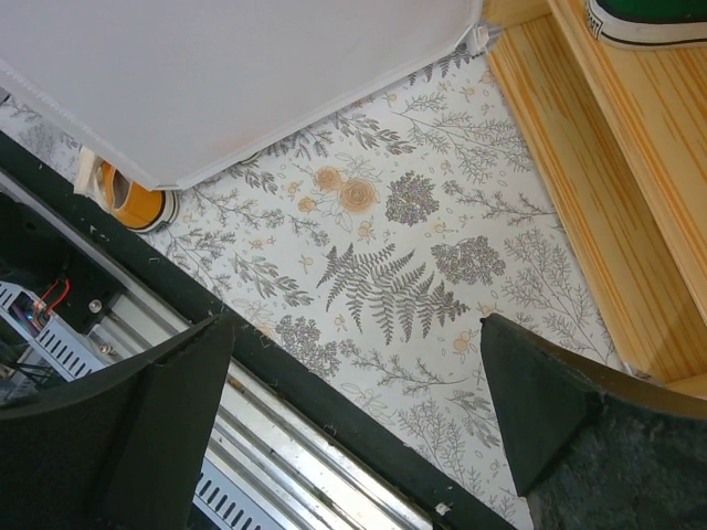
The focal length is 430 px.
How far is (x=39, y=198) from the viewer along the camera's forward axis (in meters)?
0.55

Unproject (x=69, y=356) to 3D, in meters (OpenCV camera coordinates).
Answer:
(-0.326, 0.097, 0.483)

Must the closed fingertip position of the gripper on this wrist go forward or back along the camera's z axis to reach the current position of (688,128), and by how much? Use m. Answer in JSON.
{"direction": "forward", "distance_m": 0.139}

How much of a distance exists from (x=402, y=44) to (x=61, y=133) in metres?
0.46

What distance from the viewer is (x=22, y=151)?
0.57 m

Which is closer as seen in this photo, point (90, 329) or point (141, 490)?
point (141, 490)

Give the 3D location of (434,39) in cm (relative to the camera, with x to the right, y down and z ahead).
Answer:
(8.1, -24.3, 45.2)

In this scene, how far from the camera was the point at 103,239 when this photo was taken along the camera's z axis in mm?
531

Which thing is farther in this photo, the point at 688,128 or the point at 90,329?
the point at 90,329

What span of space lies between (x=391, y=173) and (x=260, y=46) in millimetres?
186

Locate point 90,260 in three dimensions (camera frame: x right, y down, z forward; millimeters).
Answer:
(-310, -12, 497)

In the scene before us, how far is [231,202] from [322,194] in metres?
0.11

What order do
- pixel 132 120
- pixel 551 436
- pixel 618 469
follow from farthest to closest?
pixel 132 120, pixel 551 436, pixel 618 469

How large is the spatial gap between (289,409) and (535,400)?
14.47 inches

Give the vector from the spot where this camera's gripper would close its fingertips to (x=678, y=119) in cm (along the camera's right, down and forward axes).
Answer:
(22.0, -12.1, 14.2)

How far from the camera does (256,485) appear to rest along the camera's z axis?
420 millimetres

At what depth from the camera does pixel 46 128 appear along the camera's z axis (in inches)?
22.40

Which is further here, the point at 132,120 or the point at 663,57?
the point at 132,120

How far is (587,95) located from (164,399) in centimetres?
49.9

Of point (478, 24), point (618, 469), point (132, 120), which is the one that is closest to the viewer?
point (618, 469)

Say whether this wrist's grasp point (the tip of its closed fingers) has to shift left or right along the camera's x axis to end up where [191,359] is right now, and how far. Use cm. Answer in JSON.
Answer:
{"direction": "left", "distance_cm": 4.3}

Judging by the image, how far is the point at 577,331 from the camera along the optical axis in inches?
16.13

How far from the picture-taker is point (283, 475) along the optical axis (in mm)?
419

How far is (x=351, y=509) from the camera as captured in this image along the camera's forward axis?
402 millimetres

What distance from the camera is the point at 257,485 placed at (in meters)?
0.42

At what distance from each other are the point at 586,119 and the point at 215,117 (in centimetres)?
37.3

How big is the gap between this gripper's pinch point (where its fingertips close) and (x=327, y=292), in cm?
30.9
